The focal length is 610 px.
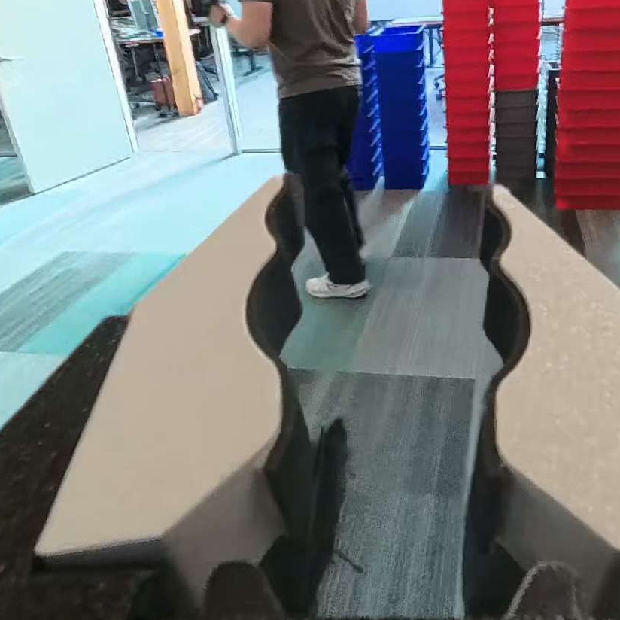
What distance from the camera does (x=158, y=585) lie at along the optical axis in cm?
6.8

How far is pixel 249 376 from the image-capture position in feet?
0.282

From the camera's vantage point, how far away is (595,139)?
2.893 meters

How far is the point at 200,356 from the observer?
0.295 feet

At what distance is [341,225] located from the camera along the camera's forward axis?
2423mm

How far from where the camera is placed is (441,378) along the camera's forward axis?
2.083m
